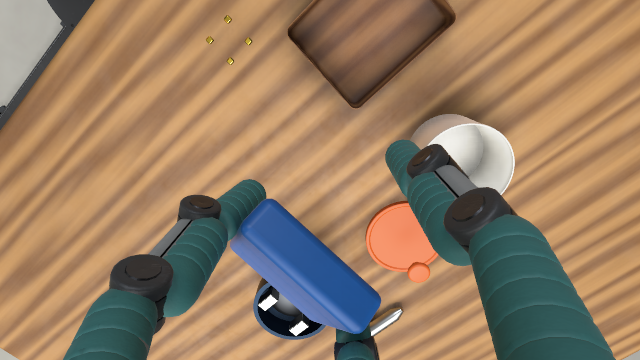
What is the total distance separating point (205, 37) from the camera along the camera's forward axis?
466 millimetres

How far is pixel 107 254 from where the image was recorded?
59.2 centimetres

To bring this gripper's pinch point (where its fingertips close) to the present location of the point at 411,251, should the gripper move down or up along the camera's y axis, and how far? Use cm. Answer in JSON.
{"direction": "down", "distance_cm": 9.3}

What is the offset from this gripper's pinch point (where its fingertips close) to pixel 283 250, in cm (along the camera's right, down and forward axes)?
(-1.8, 0.4, -3.9)

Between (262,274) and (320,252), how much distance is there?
50 mm

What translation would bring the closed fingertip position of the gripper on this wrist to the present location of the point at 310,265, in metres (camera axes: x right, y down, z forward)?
(-0.009, 0.010, -0.037)

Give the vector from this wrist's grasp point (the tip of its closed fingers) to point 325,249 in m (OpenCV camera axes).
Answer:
(-0.003, 0.005, -0.033)

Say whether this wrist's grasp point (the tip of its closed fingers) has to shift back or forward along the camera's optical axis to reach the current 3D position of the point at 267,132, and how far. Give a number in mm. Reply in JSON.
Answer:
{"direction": "forward", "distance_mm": 345}

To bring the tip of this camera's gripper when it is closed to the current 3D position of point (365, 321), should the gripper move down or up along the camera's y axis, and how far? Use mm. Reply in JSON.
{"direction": "down", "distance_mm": 30}

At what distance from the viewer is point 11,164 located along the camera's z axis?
0.537 m

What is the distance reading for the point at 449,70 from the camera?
0.474 metres

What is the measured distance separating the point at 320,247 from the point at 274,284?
0.048m

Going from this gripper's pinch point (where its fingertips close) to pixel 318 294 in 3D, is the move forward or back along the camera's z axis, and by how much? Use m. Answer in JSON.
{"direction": "back", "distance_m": 0.039}

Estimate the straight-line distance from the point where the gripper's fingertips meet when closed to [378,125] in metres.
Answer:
0.360

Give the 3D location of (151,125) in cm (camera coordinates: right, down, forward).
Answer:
(-24.2, -7.8, 51.1)

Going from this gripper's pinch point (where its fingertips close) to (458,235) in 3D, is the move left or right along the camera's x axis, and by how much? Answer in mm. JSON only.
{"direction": "right", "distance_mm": 27}

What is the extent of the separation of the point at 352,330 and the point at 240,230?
0.054m

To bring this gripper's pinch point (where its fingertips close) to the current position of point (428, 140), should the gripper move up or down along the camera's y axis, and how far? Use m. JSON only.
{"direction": "up", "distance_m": 0.070}

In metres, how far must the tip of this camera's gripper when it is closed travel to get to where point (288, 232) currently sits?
0.040

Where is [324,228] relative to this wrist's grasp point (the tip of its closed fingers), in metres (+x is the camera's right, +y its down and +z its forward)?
(0.002, 0.056, 0.400)
